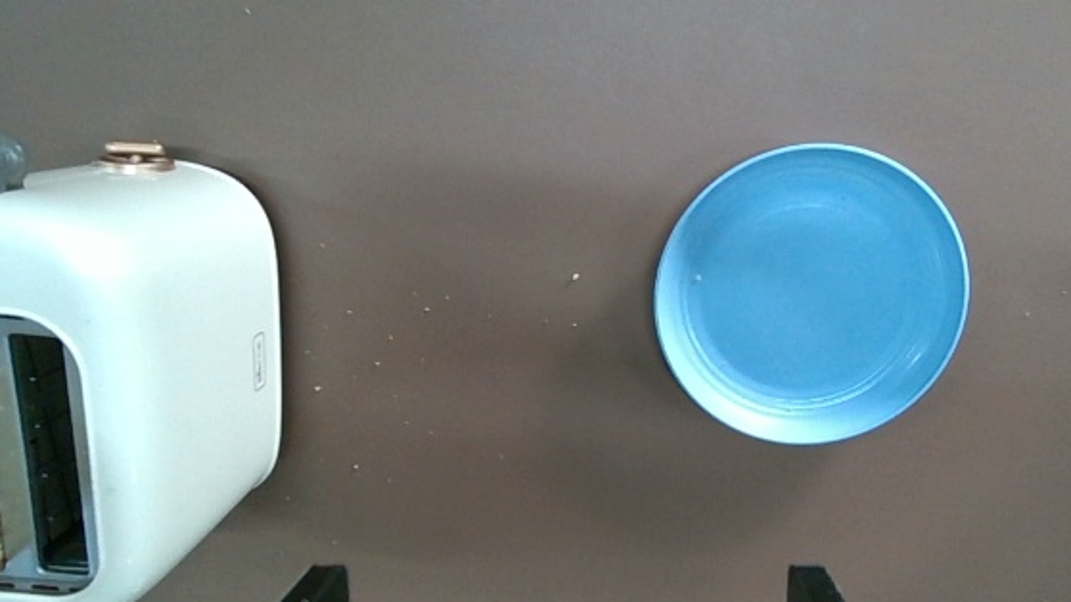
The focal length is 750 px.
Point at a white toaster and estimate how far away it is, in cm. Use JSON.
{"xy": [140, 392], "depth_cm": 35.5}
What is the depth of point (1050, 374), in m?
0.51
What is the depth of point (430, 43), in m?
0.45
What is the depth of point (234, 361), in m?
0.44
